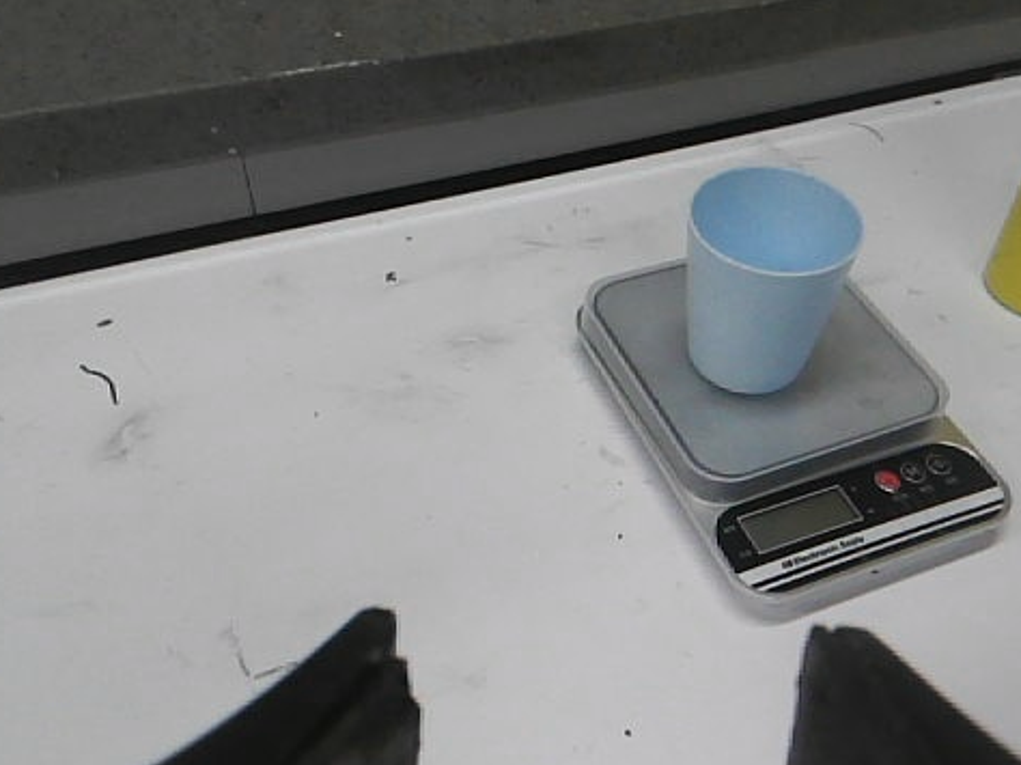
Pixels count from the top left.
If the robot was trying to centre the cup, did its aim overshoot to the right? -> no
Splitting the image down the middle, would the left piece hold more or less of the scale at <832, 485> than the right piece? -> less
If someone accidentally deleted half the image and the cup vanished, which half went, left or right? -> right
